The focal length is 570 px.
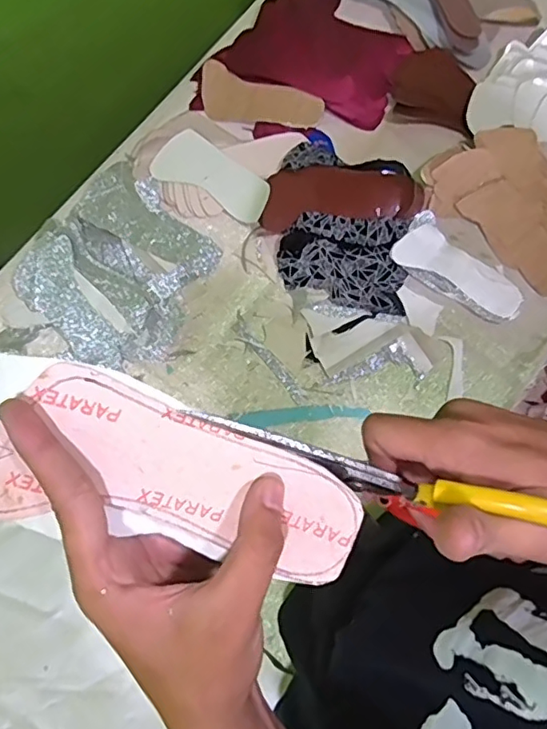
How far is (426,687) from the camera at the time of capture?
28.9 centimetres

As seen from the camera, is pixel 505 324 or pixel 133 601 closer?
pixel 133 601

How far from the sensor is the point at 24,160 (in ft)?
3.903

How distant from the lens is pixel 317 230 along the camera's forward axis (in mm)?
702

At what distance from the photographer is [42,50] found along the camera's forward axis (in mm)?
1015

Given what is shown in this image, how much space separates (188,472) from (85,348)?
1.554 ft

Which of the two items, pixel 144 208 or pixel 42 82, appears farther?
pixel 42 82

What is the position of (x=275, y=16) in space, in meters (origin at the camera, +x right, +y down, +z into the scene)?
(0.003, -0.476, 0.778)

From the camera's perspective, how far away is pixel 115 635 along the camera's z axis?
0.782 feet

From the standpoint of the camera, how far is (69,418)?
0.246m

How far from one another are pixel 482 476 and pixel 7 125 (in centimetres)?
116.3

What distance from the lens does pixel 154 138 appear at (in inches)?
29.20

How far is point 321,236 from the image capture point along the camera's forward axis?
704mm

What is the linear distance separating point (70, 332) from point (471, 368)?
1.601ft

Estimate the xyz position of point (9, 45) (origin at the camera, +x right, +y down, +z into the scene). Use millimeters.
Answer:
(-453, -547, 980)

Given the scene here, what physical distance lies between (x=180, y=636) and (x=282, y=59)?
74.2 cm

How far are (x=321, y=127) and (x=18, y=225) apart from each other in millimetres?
900

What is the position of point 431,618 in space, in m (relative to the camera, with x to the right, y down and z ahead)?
(0.084, 0.134, 0.301)

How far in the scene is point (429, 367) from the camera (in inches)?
27.16

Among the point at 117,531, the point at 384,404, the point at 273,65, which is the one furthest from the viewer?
the point at 273,65

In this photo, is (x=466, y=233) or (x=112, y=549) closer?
(x=112, y=549)

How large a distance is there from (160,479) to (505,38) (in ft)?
2.690

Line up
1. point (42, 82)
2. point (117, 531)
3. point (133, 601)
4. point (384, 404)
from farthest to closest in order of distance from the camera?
point (42, 82) → point (384, 404) → point (117, 531) → point (133, 601)
